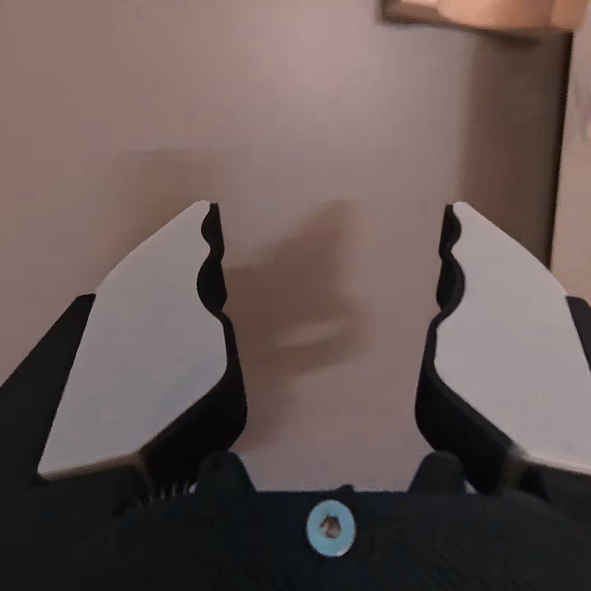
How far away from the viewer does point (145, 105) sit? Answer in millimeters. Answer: 203 millimeters
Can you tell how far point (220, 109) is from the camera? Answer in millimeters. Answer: 206 millimeters
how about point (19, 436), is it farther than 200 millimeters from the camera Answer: no
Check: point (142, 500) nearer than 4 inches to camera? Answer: yes
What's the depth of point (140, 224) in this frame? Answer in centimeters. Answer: 22.7 centimeters
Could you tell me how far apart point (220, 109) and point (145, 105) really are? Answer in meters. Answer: 0.036 meters
